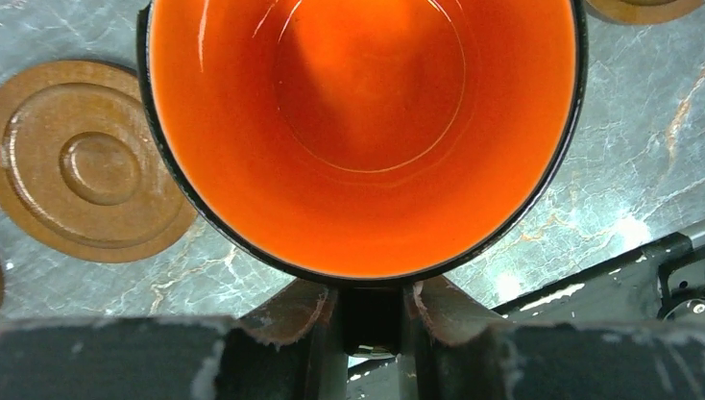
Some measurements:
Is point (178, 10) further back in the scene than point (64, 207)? No
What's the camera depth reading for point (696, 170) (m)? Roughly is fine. 0.25
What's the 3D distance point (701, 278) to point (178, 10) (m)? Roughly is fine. 0.34
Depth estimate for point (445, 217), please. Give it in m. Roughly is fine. 0.10
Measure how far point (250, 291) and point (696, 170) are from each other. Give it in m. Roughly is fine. 0.29
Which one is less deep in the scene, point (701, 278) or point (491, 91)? point (491, 91)
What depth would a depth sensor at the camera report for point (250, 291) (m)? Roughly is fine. 0.27
